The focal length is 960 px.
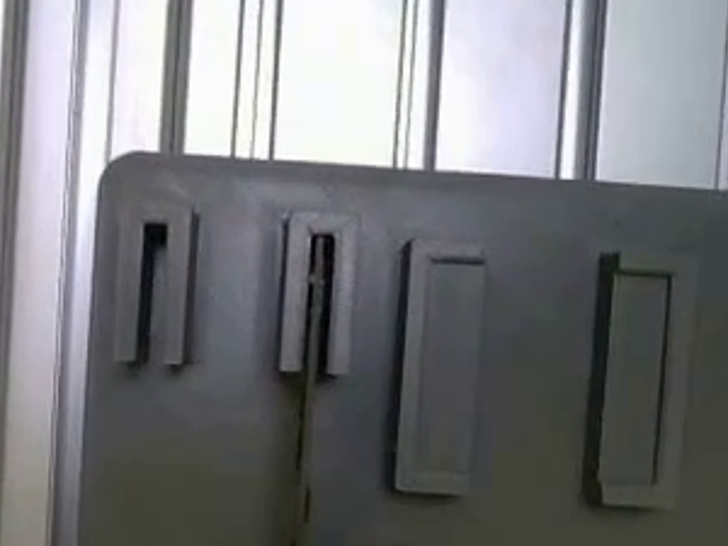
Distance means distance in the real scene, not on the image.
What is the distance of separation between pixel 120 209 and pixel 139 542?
0.260ft

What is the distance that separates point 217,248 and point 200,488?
0.06 meters

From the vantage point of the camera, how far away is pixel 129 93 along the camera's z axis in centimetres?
23.6

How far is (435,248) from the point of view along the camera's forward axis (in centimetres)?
22.4

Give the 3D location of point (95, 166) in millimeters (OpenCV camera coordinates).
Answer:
(-66, -27, 234)

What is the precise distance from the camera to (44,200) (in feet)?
0.76

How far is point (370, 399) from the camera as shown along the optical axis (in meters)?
0.23

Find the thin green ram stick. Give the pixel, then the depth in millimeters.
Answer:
[302, 474], 221 millimeters

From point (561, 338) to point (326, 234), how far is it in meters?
0.07

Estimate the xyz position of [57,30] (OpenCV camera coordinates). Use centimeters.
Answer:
(-7.6, -6.0, 23.5)

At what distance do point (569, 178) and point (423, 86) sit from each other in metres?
0.04

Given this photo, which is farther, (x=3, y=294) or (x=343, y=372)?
(x=3, y=294)

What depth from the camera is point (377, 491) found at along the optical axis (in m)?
0.23

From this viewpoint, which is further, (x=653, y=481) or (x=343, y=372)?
(x=653, y=481)

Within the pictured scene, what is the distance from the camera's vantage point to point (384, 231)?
0.23 meters

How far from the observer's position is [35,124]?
232mm

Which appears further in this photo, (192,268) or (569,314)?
(569,314)

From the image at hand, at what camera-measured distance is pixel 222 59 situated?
24.0 centimetres
